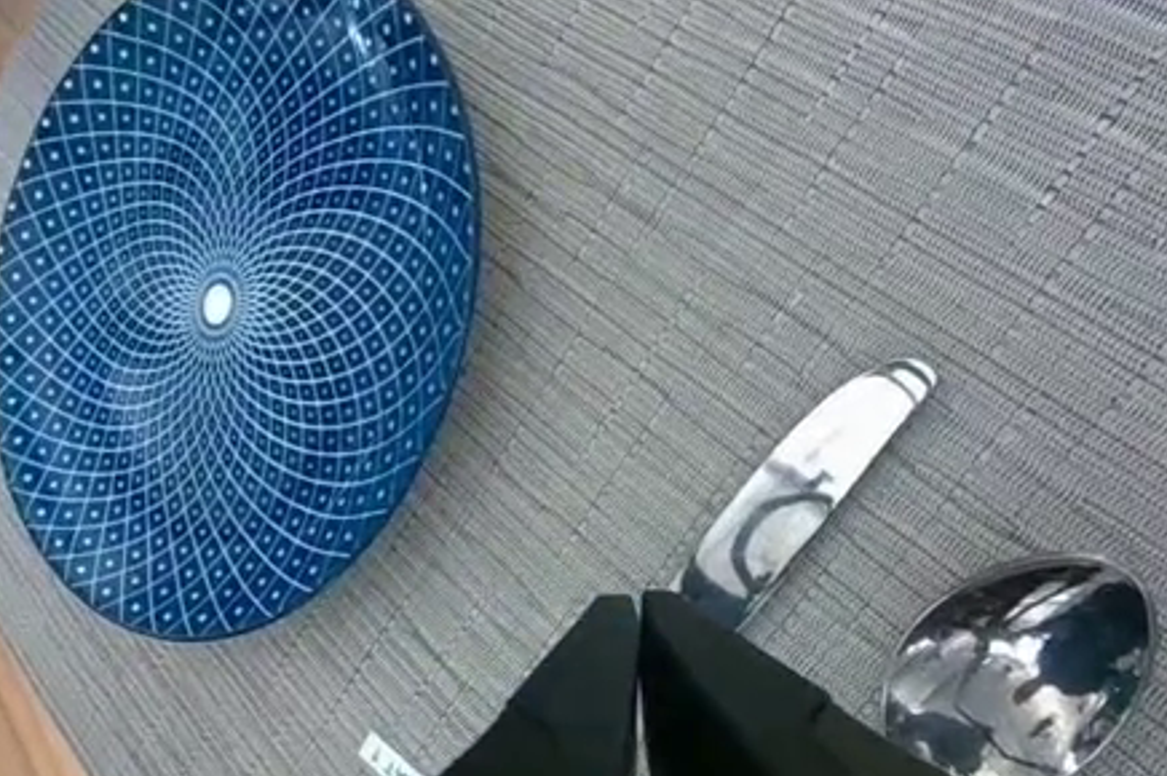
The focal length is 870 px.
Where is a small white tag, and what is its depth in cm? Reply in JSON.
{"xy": [389, 771], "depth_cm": 24.3}
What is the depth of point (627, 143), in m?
0.220
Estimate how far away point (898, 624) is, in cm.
18.3
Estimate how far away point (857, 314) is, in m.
0.192
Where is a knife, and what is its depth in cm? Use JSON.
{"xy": [796, 501], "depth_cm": 19.4}
